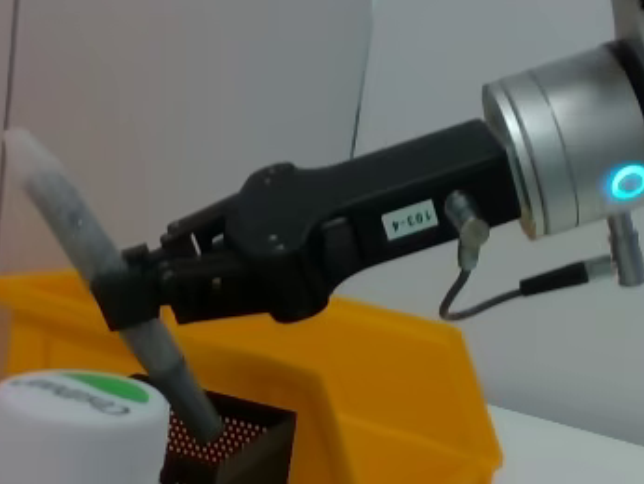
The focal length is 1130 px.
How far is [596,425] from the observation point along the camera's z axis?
879 mm

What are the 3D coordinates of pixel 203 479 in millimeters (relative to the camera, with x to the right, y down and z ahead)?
(-39, 78, 373)

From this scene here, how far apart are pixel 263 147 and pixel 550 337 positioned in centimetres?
27.7

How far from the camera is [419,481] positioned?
569 mm

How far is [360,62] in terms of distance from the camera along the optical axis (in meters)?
0.925

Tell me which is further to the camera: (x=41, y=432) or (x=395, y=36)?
(x=395, y=36)

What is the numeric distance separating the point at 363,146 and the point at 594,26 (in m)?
0.209

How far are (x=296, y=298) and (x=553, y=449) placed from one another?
0.464 meters

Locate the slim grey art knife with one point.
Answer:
(90, 250)

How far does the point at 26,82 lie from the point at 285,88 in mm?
273

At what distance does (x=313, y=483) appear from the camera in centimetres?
46.3

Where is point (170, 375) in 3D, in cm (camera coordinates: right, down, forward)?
(-5.5, 4.8, 41.2)

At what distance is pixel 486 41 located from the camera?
889mm

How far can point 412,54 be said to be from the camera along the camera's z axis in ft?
3.005

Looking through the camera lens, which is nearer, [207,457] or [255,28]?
[207,457]

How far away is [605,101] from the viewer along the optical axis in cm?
37.3

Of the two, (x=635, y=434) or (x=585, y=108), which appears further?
(x=635, y=434)

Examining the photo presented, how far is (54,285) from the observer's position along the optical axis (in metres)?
0.564
